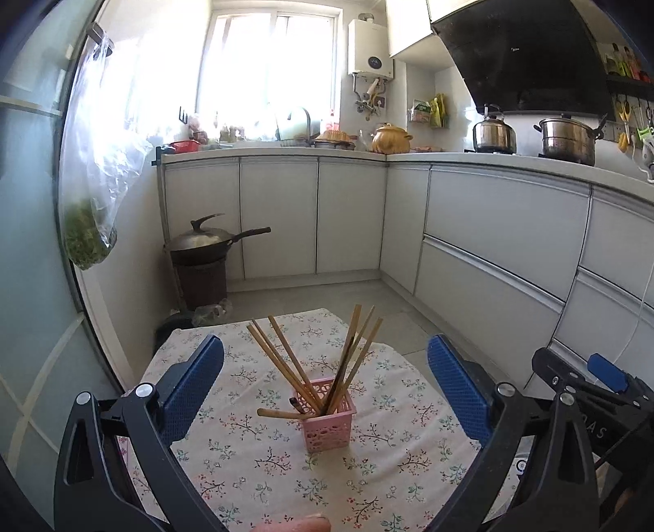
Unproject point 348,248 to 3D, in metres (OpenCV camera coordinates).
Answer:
(0.120, -0.112, 1.461)

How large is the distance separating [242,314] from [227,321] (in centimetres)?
19.3

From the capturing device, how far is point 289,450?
317 millimetres

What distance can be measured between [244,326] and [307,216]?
32.40 inches

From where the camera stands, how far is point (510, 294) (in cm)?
65.8

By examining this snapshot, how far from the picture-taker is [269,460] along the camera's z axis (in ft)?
0.970

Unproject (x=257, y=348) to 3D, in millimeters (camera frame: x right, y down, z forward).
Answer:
(-161, 187, 548)

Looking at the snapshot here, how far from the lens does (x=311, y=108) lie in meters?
1.635

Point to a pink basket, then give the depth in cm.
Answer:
(329, 422), 29.0 cm

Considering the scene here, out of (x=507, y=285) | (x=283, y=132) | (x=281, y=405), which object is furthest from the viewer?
(x=283, y=132)

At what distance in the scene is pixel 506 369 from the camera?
0.658m

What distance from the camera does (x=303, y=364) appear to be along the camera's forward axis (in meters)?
0.510

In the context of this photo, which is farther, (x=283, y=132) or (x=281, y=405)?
(x=283, y=132)

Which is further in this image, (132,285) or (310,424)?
(132,285)

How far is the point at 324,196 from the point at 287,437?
1.167 meters

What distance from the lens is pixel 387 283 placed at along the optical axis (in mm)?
1555

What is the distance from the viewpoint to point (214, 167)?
3.562 ft

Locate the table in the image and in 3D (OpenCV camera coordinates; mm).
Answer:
(245, 463), at (-124, 298, 284)

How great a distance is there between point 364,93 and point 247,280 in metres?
1.590
